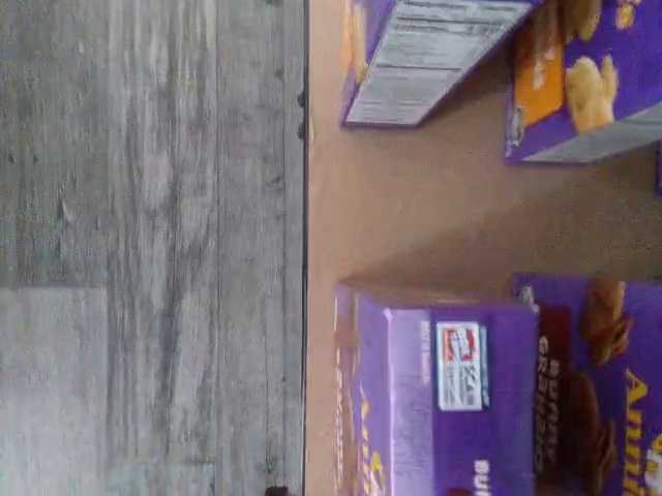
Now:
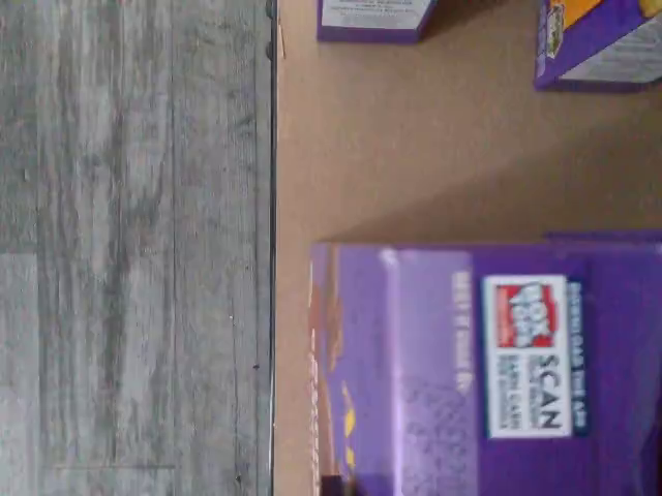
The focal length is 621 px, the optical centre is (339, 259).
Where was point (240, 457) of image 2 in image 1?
[270, 452]
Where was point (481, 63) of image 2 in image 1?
[464, 144]
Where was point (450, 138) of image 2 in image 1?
[441, 200]
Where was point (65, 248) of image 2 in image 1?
[130, 282]
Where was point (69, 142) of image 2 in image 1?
[134, 196]
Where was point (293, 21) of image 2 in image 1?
[322, 111]
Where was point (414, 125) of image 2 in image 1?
[414, 190]
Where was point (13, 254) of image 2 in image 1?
[87, 288]
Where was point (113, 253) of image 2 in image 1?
[168, 286]
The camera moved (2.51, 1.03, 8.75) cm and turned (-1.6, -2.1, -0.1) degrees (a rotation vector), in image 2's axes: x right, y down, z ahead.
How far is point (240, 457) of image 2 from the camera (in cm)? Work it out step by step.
Same point in image 1: (270, 452)
Lens distortion: small
Without the rotation = (270, 452) rotated by (1.6, 2.1, 0.1) degrees = (293, 432)
Parallax in x = 293 − 240 = 53 px
Pixels from centre = 293 − 339 = -46 px
Depth = (focal length × move right − pixels from centre × move ahead) / parallax = (621 × 2.51 − (-46) × 8.75) / 53 = (1558.71 − (-402.5)) / 53 = 1961.21 / 53 = 37.0 cm
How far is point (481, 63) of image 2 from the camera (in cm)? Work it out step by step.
Same point in image 1: (464, 144)
Lens distortion: small
Without the rotation = (464, 144) rotated by (1.6, 2.1, 0.1) degrees = (489, 125)
Parallax in y = 125 − 63 = 62 px
Pixels from centre = 125 − 259 = -134 px
Depth = (focal length × move down − pixels from centre × move ahead) / parallax = (621 × 1.03 − (-134) × 8.75) / 62 = (639.63 − (-1172.5)) / 62 = 1812.13 / 62 = 29.2 cm
